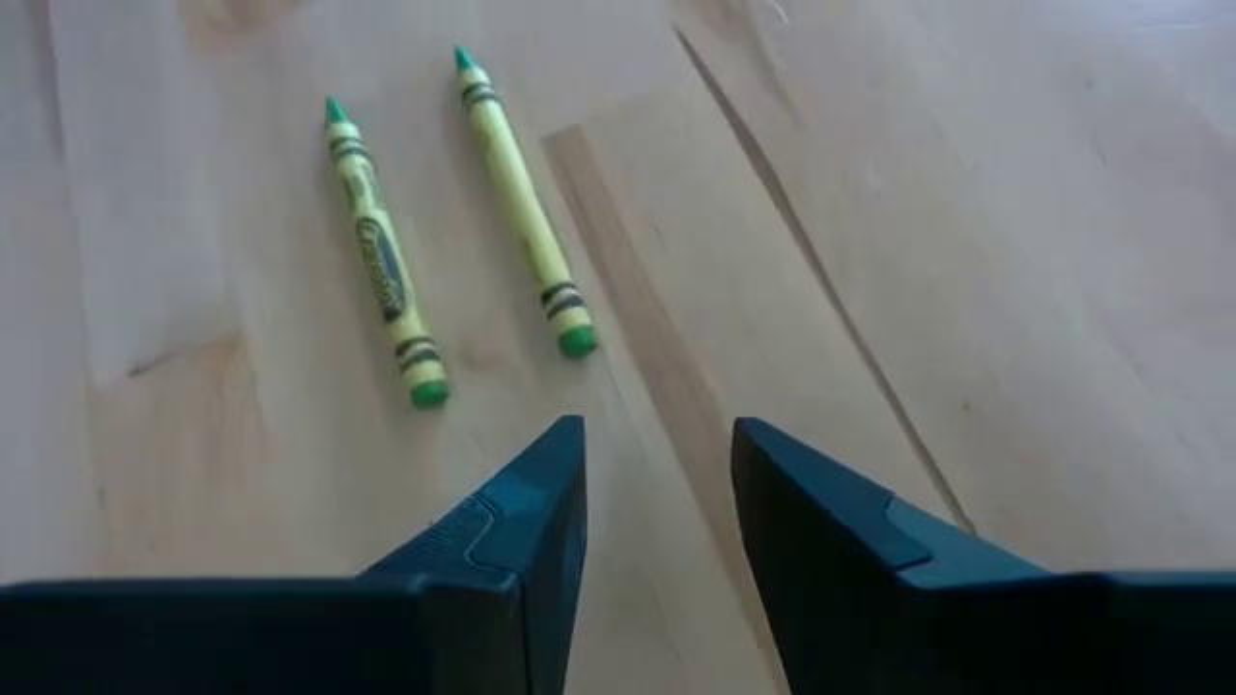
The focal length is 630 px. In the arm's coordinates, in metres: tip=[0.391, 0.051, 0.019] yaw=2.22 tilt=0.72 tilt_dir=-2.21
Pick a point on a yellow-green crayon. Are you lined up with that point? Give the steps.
Yellow-green crayon: at (564, 305)
Where the gripper would land, going straight down: (691, 469)
Error right in the image ~ -0.025 m
Error up in the image ~ 0.034 m
Image right, in the arm's axes = (cos(yaw), sin(yaw)) = (cos(2.22), sin(2.22)) = (-0.605, 0.797)
Image up, in the arm's axes = (-sin(yaw), cos(yaw)) = (-0.797, -0.605)
Move = error right * image right + error up * image up = -0.025 * (-0.605, 0.797) + 0.034 * (-0.797, -0.605) = (-0.012, -0.040) m
New position = tip + move = (0.391, 0.051) + (-0.012, -0.040) = (0.379, 0.011) m
Length of the move = sqrt((-0.012)**2 + (-0.040)**2) = 0.042 m
Lined up (within 0.02 m)? 0.042 >= 0.02, so no
